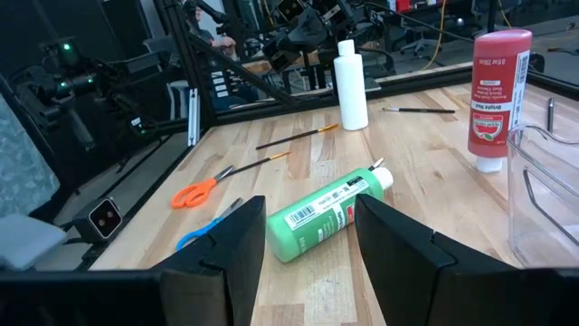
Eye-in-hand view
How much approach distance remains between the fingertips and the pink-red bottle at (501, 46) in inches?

About 8.5 in along the axis.

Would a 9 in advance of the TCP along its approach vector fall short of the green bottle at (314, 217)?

no

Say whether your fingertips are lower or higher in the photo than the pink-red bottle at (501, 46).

In the photo, the fingertips appear lower than the pink-red bottle at (501, 46).

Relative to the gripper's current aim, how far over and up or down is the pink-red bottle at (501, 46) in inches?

Adjust 7.9 in to the right and 2.3 in up.

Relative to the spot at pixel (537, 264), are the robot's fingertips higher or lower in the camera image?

In the camera image, the robot's fingertips appear higher than the spot at pixel (537, 264).

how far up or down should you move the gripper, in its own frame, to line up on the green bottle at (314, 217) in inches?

The green bottle at (314, 217) is 4.1 in down.

